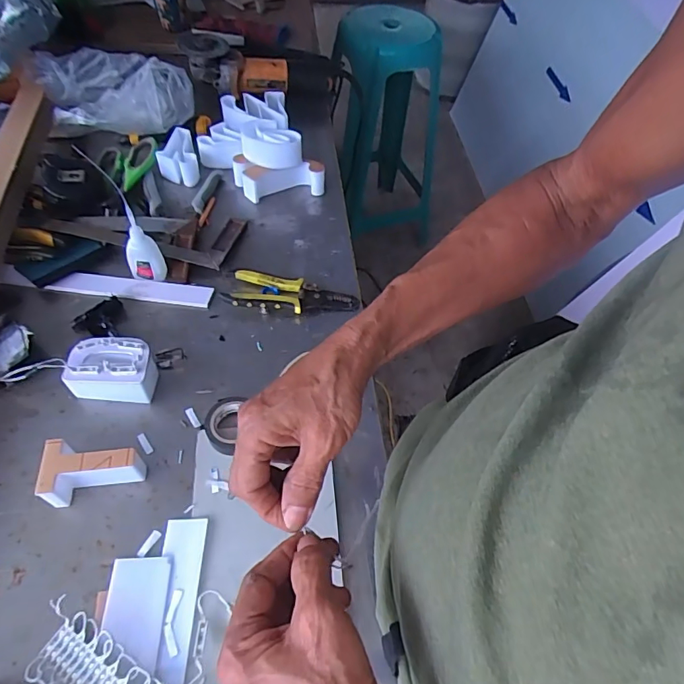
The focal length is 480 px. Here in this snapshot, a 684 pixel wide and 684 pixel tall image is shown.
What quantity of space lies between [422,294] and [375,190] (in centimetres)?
170.9

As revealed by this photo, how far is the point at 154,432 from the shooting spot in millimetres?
514

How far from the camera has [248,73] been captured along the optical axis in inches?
33.95

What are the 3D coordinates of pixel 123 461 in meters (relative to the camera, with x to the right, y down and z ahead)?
(-0.205, 0.112, 0.450)

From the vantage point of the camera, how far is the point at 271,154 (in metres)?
0.711

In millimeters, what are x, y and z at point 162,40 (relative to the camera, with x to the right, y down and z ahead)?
(-364, -612, 976)

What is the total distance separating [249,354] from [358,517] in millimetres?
229

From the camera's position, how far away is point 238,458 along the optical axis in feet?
1.029

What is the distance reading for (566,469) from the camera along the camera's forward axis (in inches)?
8.68

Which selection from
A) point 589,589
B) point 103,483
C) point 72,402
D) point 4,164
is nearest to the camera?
point 589,589

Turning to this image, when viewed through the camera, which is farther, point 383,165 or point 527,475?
point 383,165

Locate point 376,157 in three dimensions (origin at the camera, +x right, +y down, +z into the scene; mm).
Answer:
(128, -694, 1807)

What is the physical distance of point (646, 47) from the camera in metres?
2.176

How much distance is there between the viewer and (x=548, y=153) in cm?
242.6

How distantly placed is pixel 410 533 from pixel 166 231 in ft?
1.806

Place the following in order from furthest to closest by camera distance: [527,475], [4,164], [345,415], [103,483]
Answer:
[4,164], [103,483], [345,415], [527,475]

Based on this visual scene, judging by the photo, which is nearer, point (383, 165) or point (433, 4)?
point (383, 165)

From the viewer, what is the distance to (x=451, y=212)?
1.874 metres

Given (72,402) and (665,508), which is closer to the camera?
(665,508)

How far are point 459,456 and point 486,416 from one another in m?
0.030

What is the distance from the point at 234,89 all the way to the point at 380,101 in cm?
77.3

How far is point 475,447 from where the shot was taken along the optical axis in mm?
283

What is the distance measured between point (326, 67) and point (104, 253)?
58.9cm
